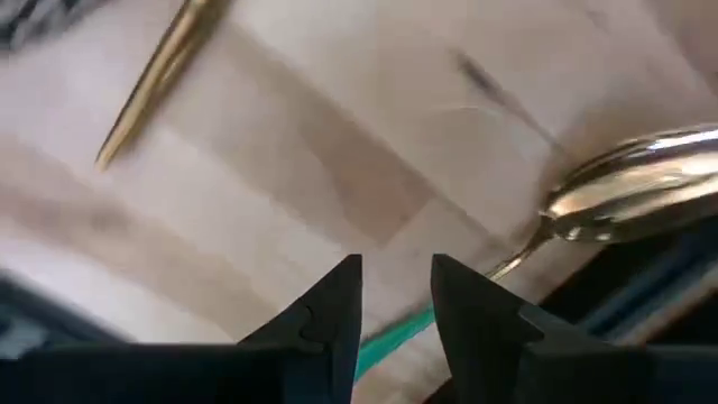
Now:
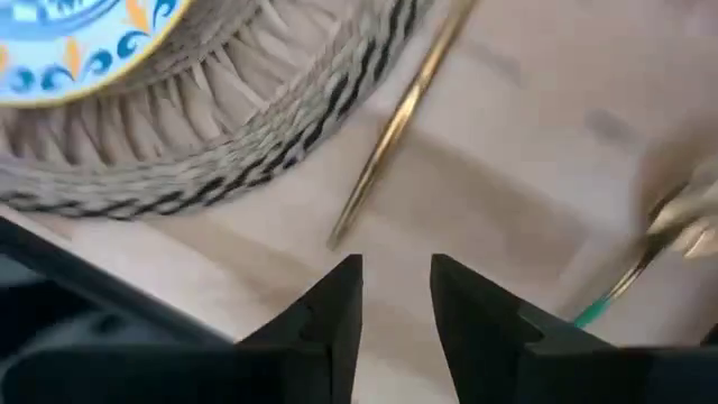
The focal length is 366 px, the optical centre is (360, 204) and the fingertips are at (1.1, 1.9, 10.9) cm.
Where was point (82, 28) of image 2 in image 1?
out of view
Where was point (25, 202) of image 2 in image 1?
out of view
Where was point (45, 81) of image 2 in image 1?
out of view
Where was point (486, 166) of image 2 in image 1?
[323, 93]
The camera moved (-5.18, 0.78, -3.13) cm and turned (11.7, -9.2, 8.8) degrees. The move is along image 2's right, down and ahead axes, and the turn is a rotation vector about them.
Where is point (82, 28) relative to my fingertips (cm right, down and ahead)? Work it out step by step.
Match in image 1: out of view, so can't triangulate
Depth by eye ≈ 15.8 cm
Right of the camera ≈ -12.2 cm
Down from the camera ≈ -7.7 cm
Offset = (right, down, depth) - fingertips = (-12.2, -7.7, 15.8) - (1.1, 1.9, 10.9) = (-13.3, -9.6, 4.9) cm
If I closed now, would that point be between the fingertips? no
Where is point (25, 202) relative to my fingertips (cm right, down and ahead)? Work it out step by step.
Match in image 1: out of view, so can't triangulate
Depth by eye ≈ 18.9 cm
Right of the camera ≈ -17.6 cm
Down from the camera ≈ -0.1 cm
Offset = (right, down, depth) - fingertips = (-17.6, -0.1, 18.9) - (1.1, 1.9, 10.9) = (-18.7, -2.0, 8.0) cm
If I closed now, would that point be between the fingertips? no
